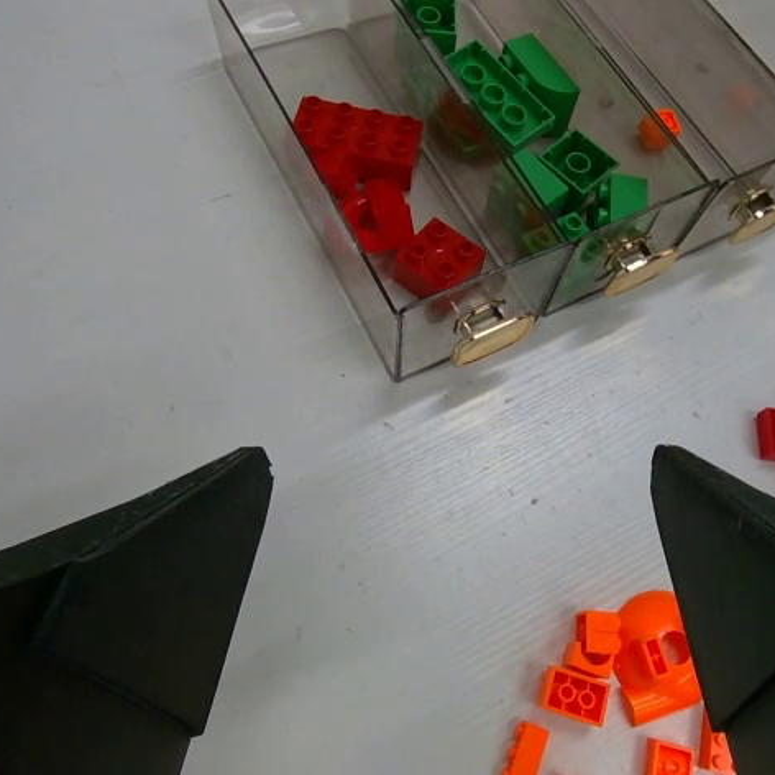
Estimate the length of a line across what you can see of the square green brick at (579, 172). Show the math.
Actual size ≈ 3.2 cm
Edges: (550, 148), (596, 187)
Size in the image = √((596 − 550)² + (187 − 148)²) = 60 px
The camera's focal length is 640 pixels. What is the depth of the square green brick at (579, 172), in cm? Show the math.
Depth = focal length × actual size ÷ size in the image = 640 × 3.2 ÷ 60 = 34.1 cm
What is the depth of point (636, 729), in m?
0.253
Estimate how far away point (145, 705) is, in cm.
9.7
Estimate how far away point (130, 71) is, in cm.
34.6
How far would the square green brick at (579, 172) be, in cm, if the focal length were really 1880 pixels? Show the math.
Depth = focal length × actual size ÷ size in the image = 1880 × 3.2 ÷ 60 = 100.3 cm
